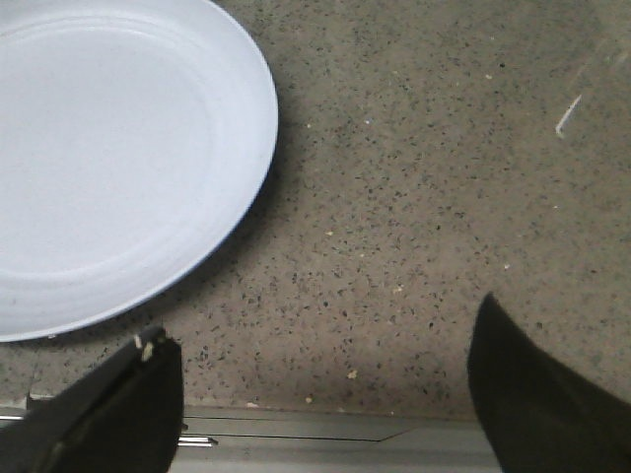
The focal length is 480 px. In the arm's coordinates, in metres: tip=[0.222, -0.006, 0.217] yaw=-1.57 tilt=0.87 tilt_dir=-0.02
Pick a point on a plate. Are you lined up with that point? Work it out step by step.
Plate: at (139, 107)
Spot straight below the gripper: (318, 422)
Offset right in the image ≈ -0.101 m
Offset up in the image ≈ 0.172 m
Image right, in the arm's axes = (cos(yaw), sin(yaw)) = (cos(-1.57), sin(-1.57)) = (0.001, -1.000)
Image up, in the arm's axes = (-sin(yaw), cos(yaw)) = (1.000, 0.001)
Move = offset right * image right + offset up * image up = -0.101 * (0.001, -1.000) + 0.172 * (1.000, 0.001) = (0.172, 0.101) m
Goal = tip + move = (0.222, -0.006) + (0.172, 0.101) = (0.394, 0.095) m
Distance to move = sqrt(0.172^2 + 0.101^2) = 0.199 m
Lined up (within 0.02 m)? 0.199 >= 0.02, so no
